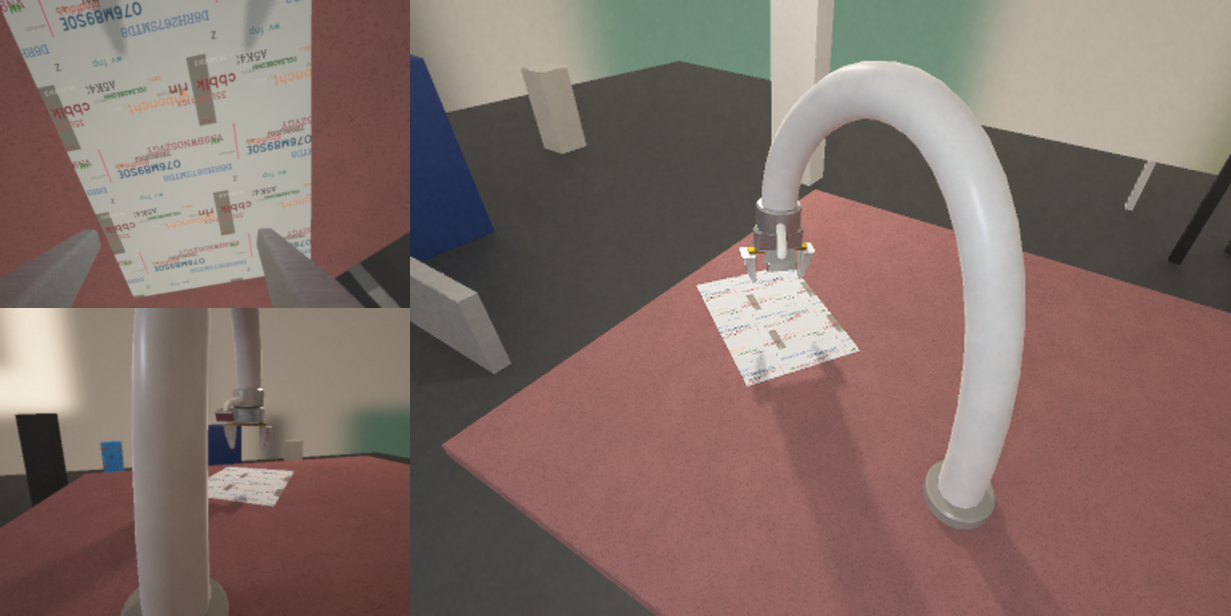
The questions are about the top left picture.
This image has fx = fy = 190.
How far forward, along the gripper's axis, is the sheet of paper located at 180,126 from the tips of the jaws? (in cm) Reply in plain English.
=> The gripper's remaining advance to be level with the sheet of paper located at 180,126 is 8.5 cm.
